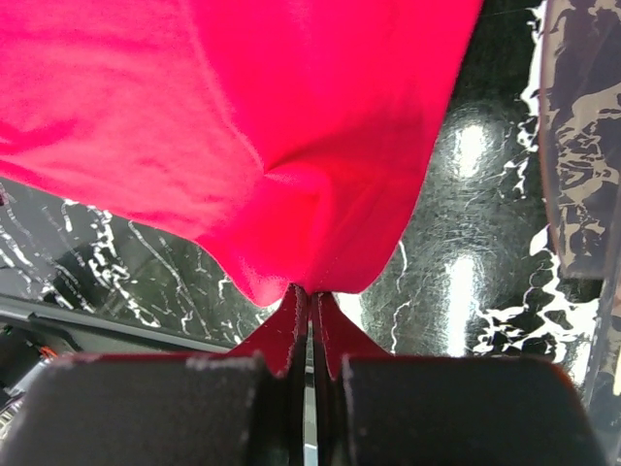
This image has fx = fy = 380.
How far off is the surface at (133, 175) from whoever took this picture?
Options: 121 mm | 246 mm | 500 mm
246 mm
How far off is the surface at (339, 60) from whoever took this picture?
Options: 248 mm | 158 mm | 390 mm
158 mm
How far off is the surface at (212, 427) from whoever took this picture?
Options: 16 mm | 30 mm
30 mm
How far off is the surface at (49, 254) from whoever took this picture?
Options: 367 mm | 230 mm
367 mm
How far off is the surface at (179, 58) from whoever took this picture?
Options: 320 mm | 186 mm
186 mm
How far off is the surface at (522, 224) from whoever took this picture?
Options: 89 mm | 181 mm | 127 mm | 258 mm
181 mm
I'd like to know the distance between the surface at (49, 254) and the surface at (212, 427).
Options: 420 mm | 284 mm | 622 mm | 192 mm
420 mm
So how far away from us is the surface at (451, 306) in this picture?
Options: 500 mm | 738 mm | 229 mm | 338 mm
229 mm
